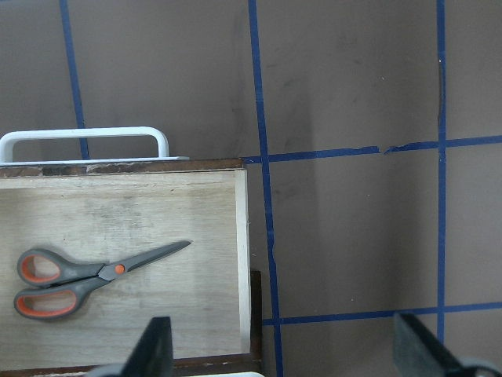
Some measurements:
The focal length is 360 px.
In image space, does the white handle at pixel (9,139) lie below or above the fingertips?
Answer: Above.
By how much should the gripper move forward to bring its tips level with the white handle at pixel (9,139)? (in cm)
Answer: 20.7 cm.
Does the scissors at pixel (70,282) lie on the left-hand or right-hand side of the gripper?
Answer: Left.
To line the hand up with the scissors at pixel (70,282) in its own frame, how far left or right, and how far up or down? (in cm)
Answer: 20.8 cm to the left; 6.4 cm down.
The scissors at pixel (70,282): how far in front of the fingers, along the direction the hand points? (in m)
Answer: 0.226 m.
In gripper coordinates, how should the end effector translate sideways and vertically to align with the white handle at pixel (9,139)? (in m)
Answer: 0.253 m to the left; 0.088 m up.
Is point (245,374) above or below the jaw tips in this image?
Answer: Below.
